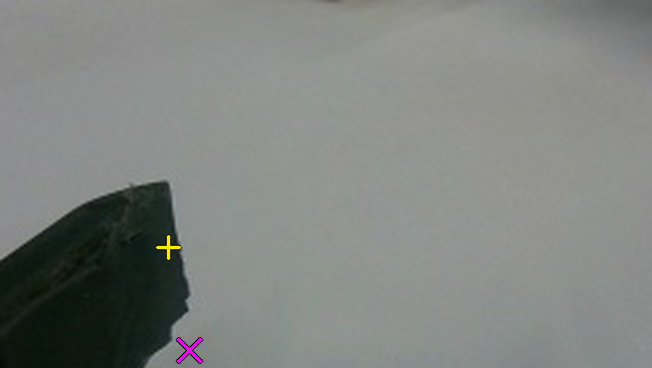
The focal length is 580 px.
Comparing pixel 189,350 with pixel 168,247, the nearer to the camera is pixel 168,247.
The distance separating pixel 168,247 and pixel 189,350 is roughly 9.9 cm.
